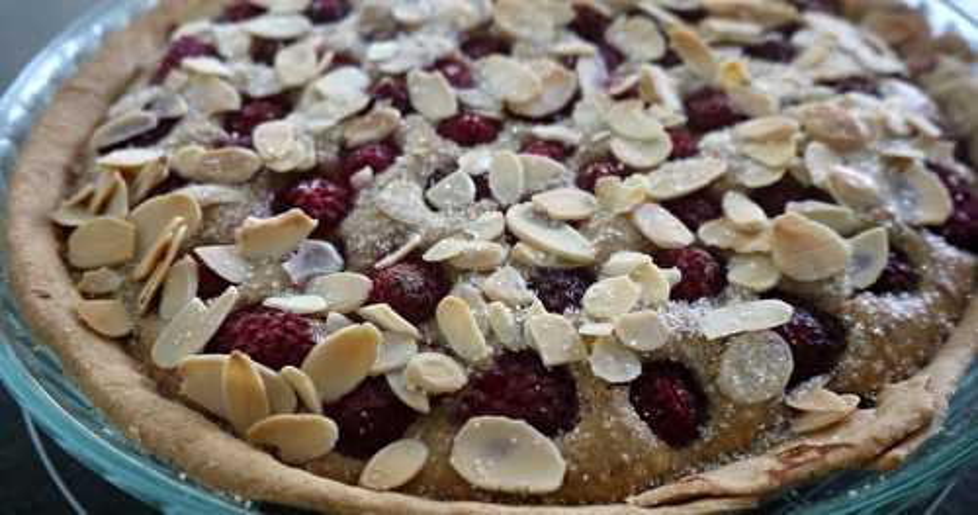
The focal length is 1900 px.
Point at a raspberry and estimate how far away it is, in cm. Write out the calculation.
Position in the image: (523, 394)
Edges: (466, 386), (576, 400)
Size in pixels = sqrt((576 - 466)**2 + (400 - 386)**2) = 111 px
Actual size ~ 1.9 cm
Distance = focal length * actual size / size in pixels = 1900 * 1.9 / 111 = 32.5 cm
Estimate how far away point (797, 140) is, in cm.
38.0
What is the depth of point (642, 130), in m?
0.379
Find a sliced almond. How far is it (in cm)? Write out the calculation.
Position in the image: (507, 457)
Edges: (452, 443), (564, 472)
Size in pixels = sqrt((564 - 452)**2 + (472 - 443)**2) = 116 px
Actual size ~ 1.9 cm
Distance = focal length * actual size / size in pixels = 1900 * 1.9 / 116 = 31.1 cm
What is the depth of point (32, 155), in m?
0.384
